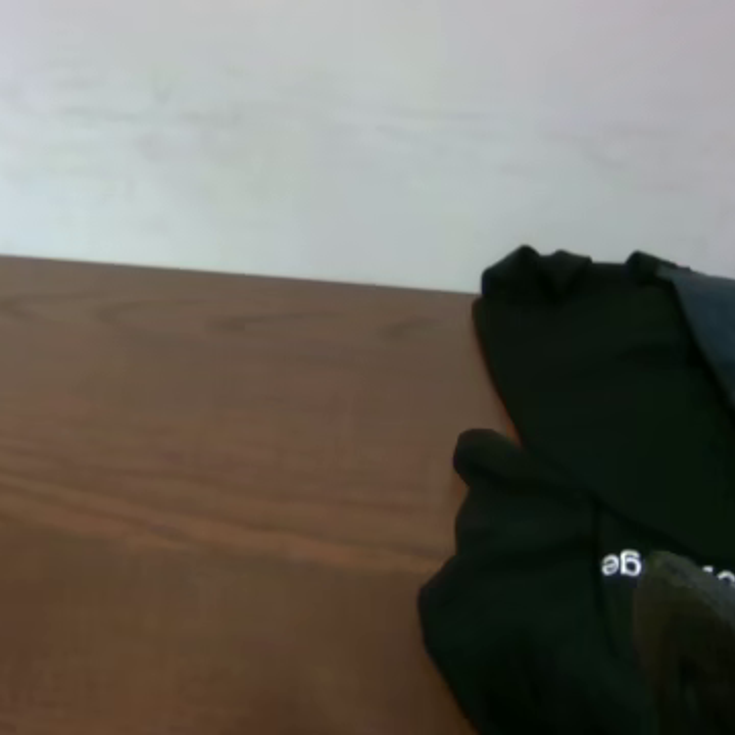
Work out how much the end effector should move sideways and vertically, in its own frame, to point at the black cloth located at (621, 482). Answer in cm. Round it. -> Right: 15 centimetres / down: 11 centimetres
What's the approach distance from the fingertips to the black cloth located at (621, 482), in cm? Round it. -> 19 centimetres
